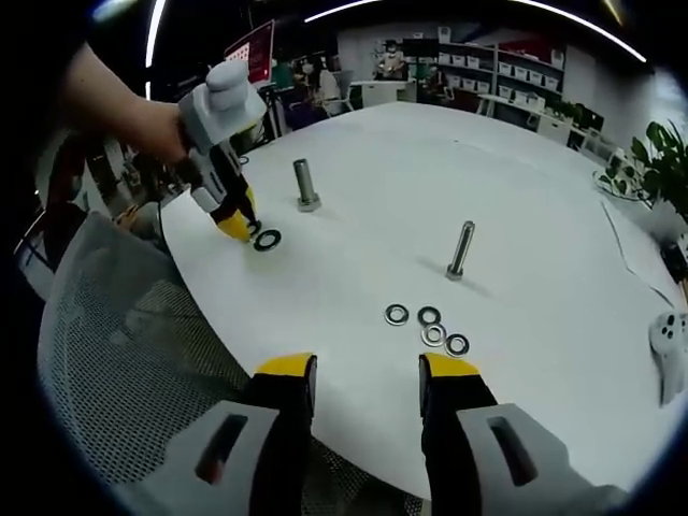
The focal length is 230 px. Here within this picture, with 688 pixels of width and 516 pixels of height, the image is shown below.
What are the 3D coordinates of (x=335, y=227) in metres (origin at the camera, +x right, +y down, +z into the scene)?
(-0.025, -0.035, 0.266)

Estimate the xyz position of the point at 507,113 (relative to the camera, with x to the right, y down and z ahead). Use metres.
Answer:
(2.811, -2.684, 2.894)

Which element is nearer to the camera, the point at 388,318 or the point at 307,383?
the point at 307,383

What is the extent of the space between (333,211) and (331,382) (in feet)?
0.687

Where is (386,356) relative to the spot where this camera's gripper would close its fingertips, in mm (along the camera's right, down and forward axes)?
(10, 19, 30)

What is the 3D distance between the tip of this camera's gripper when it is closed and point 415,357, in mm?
46

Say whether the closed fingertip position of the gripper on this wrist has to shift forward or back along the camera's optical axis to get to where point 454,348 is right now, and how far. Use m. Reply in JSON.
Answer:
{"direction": "forward", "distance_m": 0.026}

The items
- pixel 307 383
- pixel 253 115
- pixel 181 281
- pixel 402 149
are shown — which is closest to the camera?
pixel 307 383

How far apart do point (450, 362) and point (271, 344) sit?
0.139 metres

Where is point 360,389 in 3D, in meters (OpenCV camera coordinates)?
(0.002, 0.094, 0.141)

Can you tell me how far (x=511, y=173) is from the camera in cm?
35.3

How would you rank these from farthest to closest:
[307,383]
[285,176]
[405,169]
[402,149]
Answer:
[402,149] → [285,176] → [405,169] → [307,383]

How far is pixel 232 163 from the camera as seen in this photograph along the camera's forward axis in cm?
23.2

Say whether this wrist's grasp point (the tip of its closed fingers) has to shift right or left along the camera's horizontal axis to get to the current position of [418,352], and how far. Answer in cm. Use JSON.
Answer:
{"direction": "right", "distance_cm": 3.5}

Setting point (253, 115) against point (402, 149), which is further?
point (402, 149)

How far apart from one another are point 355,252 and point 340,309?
69 mm

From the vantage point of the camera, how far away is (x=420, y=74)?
2.941 metres

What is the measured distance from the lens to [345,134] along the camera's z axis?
0.541 metres

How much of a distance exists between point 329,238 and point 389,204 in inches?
3.74

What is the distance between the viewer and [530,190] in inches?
12.09

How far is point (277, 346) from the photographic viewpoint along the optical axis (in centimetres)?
16.8

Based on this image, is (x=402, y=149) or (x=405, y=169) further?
(x=402, y=149)

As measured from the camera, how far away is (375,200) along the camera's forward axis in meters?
0.300

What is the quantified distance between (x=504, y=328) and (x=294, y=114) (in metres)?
2.704

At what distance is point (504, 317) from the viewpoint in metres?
0.164

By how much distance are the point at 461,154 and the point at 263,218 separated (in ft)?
1.333

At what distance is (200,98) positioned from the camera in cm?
12.1
